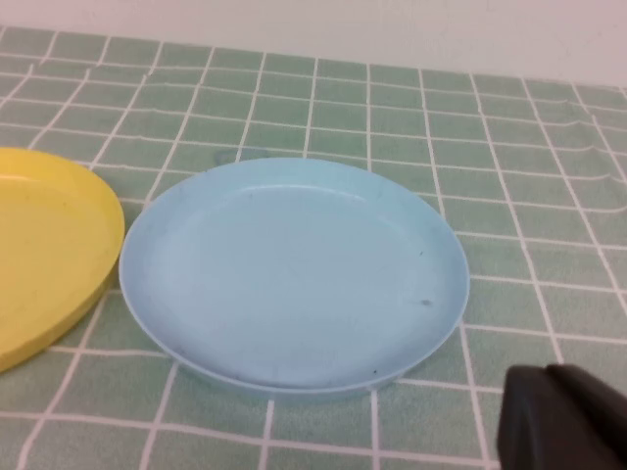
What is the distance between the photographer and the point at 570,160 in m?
0.477

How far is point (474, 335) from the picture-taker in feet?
1.051

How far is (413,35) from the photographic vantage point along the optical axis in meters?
0.576

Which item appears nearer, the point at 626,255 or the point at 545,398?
the point at 545,398

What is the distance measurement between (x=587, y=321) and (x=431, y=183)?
0.147m

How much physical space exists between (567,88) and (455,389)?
403 mm

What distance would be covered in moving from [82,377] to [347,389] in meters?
0.125

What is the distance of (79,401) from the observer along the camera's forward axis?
0.892ft

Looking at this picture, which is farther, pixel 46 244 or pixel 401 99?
pixel 401 99

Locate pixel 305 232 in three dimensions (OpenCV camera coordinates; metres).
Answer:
(0.000, -0.006, 0.370)

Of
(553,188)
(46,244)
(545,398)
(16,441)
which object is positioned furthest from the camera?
(553,188)

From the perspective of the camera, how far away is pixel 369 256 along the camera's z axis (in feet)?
1.174

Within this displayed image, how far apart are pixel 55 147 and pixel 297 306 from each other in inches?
9.07

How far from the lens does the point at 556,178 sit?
0.454 metres

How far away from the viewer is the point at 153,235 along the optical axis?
343 millimetres

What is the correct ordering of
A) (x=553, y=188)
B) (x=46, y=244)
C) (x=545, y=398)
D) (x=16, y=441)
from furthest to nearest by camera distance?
(x=553, y=188) → (x=46, y=244) → (x=16, y=441) → (x=545, y=398)

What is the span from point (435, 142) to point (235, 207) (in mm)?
190

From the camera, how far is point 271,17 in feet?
1.861

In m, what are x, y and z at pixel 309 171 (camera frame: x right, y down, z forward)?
(0.002, -0.048, 0.407)

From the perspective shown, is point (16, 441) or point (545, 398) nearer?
point (545, 398)

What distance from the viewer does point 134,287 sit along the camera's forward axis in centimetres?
30.6

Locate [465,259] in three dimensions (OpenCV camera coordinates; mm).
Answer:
(92, 10, 341)

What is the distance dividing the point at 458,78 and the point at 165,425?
444 mm
